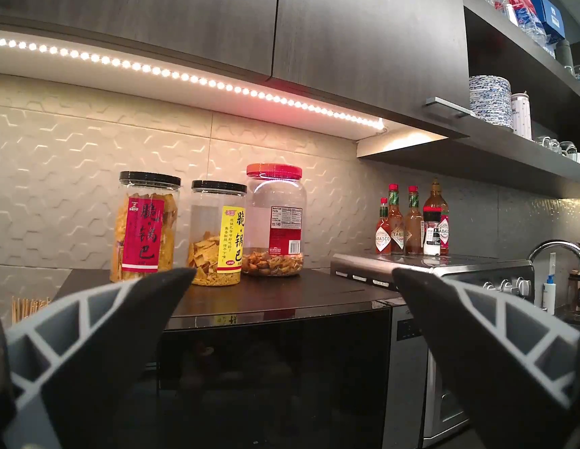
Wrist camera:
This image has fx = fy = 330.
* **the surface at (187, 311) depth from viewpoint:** 37.5 cm
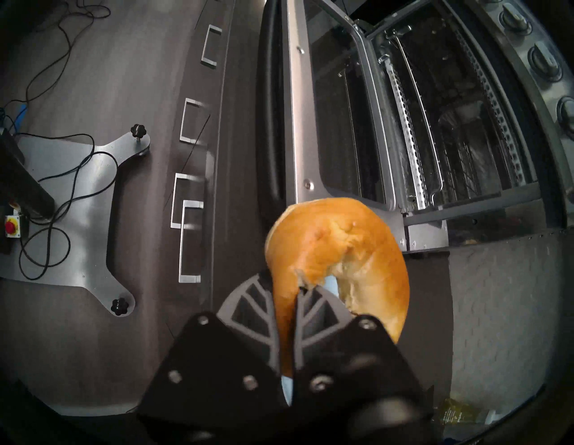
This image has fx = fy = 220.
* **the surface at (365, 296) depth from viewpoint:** 11.0 cm
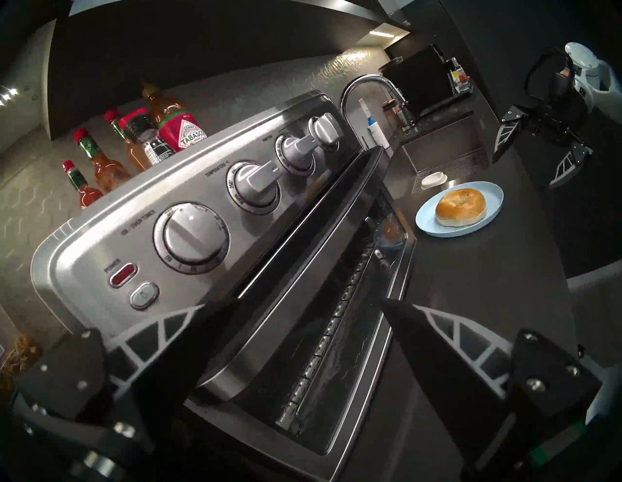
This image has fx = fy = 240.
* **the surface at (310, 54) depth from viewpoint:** 100.2 cm
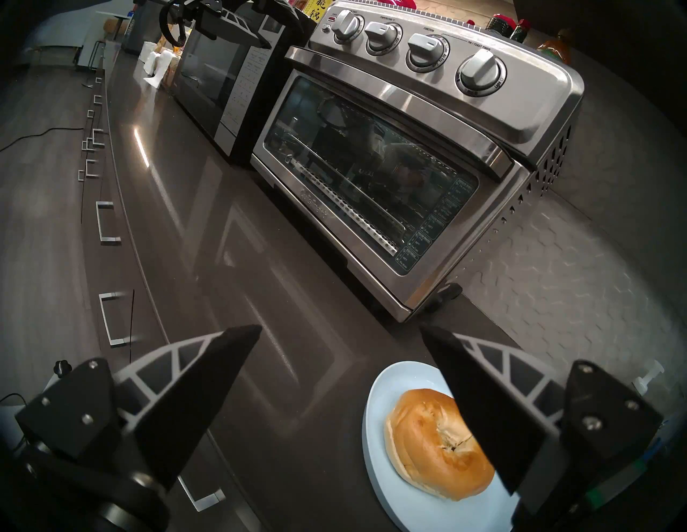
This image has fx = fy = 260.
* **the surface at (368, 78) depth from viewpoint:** 27.7 cm
